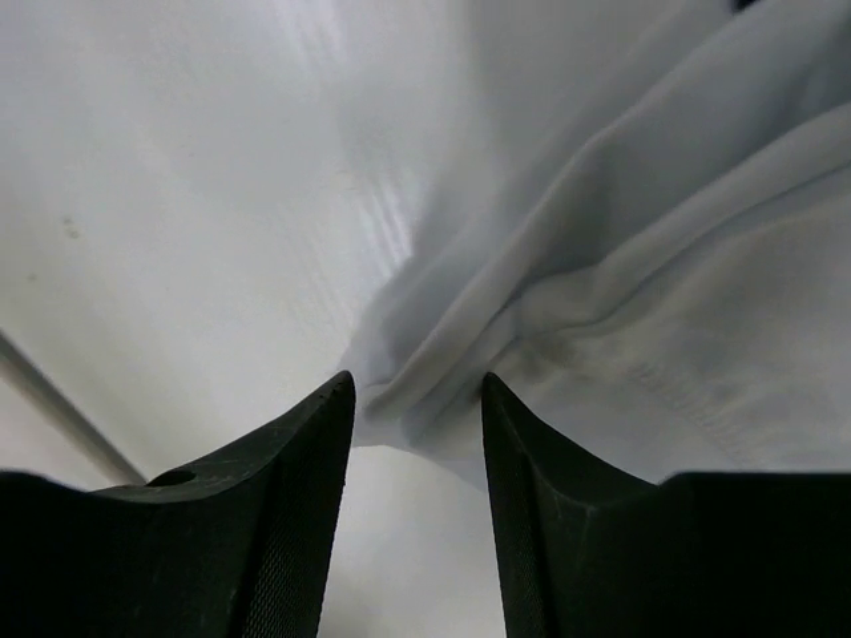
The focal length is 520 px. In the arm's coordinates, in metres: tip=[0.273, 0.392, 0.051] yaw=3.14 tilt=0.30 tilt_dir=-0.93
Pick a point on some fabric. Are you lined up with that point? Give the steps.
Fabric: at (657, 302)
Where the gripper would land: (425, 356)
Gap right in the picture ≈ 0.064 m
Gap up in the picture ≈ 0.023 m
Picture right, in the arm's axes = (cos(yaw), sin(yaw)) = (cos(3.14), sin(3.14)) = (-1.000, 0.002)
Picture up, in the arm's axes = (-sin(yaw), cos(yaw)) = (-0.002, -1.000)
Move = gap right · picture right + gap up · picture up = 0.064 · (-1.000, 0.002) + 0.023 · (-0.002, -1.000) = (-0.064, -0.023) m
New position = tip + move = (0.273, 0.392) + (-0.064, -0.023) = (0.209, 0.369) m
Distance to move = √((-0.064)² + (-0.023)²) = 0.068 m
Lined up (within 0.02 m)? 0.068 ≥ 0.02, so no
